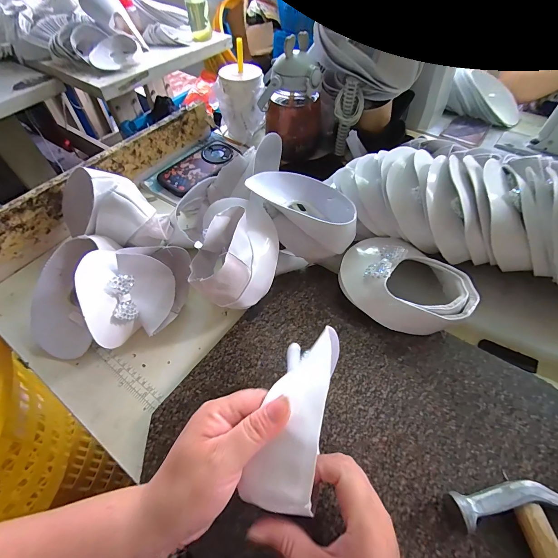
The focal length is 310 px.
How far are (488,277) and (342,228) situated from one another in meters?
0.21

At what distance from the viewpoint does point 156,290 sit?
0.39 m

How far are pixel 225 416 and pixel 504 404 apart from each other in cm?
30.8

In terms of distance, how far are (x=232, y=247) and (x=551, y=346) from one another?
1.317 feet

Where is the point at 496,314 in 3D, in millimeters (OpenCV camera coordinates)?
(281, 46, 395)

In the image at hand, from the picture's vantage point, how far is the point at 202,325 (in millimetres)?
419

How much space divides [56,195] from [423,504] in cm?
62.2

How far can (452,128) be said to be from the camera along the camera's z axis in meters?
0.65

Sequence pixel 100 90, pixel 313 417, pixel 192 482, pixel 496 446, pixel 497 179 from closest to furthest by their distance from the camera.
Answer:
pixel 192 482
pixel 313 417
pixel 496 446
pixel 497 179
pixel 100 90

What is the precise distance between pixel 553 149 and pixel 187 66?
3.554ft

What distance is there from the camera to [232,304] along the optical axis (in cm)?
37.4

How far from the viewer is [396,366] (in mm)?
362

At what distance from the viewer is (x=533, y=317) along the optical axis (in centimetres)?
38.7

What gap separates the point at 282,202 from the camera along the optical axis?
438mm

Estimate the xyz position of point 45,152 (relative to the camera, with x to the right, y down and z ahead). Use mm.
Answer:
(-1155, -624, 1507)

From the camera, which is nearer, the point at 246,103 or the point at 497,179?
the point at 497,179

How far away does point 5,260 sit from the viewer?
1.528 ft

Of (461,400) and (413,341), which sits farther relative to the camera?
(413,341)

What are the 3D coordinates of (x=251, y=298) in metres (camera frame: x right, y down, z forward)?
(-0.035, 0.025, 0.388)

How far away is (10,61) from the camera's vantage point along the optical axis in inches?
39.70

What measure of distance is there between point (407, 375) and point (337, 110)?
47.0cm

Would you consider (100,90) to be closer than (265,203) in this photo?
No

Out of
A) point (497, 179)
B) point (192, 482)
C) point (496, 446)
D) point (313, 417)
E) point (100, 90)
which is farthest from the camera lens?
point (100, 90)
